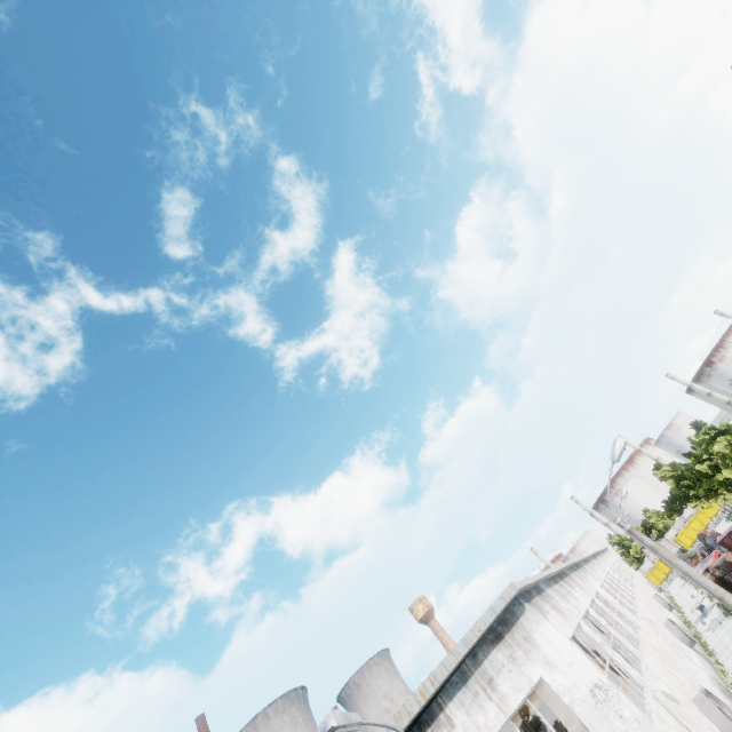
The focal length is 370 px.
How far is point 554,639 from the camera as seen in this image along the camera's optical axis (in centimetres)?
1219

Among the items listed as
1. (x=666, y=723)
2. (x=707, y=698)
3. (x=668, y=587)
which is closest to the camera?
(x=666, y=723)

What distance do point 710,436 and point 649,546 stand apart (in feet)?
113

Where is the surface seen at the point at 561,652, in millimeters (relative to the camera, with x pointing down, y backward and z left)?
(9375, -11977, -6381)

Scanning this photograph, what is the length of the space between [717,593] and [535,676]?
6.07 metres

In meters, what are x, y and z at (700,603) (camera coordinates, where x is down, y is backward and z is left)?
(24.11, -37.19, -33.99)

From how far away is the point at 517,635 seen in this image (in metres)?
12.8

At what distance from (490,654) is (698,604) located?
41.3 metres

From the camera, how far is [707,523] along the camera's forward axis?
2820 inches

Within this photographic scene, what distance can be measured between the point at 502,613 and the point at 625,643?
31.6ft

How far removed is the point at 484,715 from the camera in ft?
40.9

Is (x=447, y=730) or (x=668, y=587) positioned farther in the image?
(x=668, y=587)

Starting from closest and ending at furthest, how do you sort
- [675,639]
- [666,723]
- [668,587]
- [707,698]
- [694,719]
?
[666,723] < [694,719] < [707,698] < [675,639] < [668,587]

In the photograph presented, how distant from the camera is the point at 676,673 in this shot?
722 inches

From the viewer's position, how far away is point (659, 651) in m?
20.2

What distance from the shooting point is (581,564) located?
3011 cm

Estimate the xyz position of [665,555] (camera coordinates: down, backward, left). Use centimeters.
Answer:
(564, -1091, -892)

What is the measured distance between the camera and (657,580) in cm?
7262

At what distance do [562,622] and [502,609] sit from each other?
3040 mm

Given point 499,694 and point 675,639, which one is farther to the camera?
point 675,639

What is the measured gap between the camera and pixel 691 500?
54.0 m

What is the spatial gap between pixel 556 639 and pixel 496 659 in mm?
2211

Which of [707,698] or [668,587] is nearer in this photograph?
[707,698]
